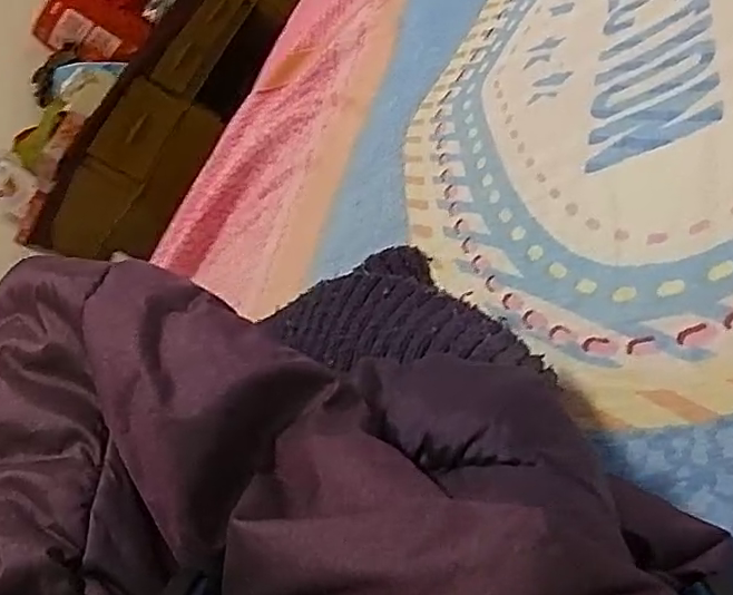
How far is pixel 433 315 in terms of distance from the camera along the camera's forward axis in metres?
0.140

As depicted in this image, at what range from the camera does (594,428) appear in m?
0.133

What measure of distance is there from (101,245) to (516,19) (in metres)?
1.791

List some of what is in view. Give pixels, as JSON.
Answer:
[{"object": "knitted cuff", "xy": [397, 304]}]

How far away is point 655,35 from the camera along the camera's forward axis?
0.186 metres

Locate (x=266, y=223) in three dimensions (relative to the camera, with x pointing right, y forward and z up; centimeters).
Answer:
(-5.7, 39.1, 4.3)

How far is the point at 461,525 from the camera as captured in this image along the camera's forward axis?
0.085 meters

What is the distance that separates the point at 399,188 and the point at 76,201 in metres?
1.657

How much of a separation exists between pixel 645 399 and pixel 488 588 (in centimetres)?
6.5

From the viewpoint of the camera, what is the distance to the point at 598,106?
191mm

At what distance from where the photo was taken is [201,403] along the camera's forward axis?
0.112 m

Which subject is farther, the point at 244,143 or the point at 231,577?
the point at 244,143

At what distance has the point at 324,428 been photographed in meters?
0.111

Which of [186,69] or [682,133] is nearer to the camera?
[682,133]

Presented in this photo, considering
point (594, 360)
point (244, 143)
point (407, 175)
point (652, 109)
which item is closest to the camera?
point (594, 360)

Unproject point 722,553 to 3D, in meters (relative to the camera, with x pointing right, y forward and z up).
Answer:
(0.056, 0.092, -0.039)

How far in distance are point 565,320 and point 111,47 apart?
2251mm

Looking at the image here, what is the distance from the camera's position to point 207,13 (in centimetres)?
189.8
